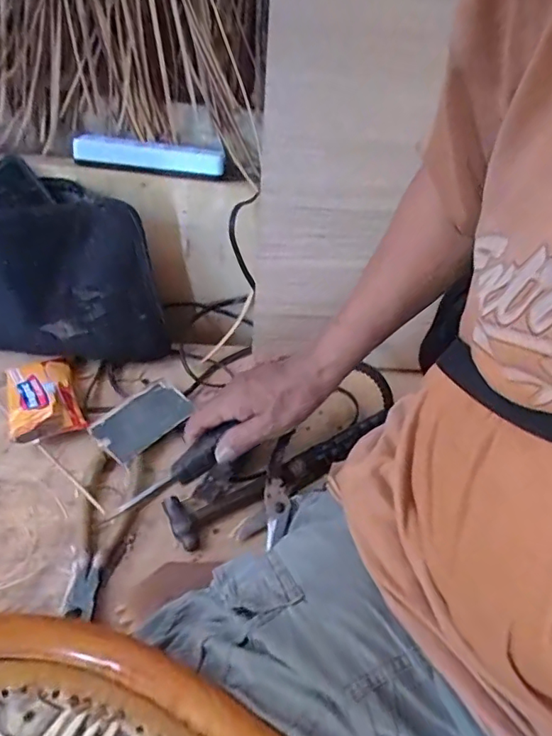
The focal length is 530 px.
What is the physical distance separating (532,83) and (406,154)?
33.7 cm

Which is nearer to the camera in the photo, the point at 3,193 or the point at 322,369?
the point at 322,369

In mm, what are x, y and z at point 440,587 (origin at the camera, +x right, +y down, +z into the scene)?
(97, 130, 315)

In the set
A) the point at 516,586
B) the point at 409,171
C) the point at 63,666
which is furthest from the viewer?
the point at 409,171

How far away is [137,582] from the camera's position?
0.455 m

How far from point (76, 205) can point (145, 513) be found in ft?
1.024

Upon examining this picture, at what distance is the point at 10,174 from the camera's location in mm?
554

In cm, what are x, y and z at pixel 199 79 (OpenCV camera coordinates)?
(-8.8, -32.8, 60.6)

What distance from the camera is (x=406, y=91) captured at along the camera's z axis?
0.535 meters

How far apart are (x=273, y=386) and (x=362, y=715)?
9.32 inches

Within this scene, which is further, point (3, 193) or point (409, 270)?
point (3, 193)

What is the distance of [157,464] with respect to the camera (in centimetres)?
53.3

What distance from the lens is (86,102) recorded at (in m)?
0.629

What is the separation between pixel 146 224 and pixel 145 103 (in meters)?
0.151

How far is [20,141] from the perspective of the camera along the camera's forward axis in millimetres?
626

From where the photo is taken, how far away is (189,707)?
0.321m

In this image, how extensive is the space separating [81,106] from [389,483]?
560 millimetres

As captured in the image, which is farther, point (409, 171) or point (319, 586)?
point (409, 171)

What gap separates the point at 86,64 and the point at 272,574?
0.605 metres

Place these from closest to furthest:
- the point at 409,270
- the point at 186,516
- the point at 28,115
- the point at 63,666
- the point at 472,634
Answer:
the point at 472,634
the point at 63,666
the point at 409,270
the point at 186,516
the point at 28,115

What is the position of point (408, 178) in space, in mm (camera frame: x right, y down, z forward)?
(137, -196, 550)

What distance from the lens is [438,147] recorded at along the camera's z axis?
0.346m

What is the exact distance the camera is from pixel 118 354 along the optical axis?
605 mm
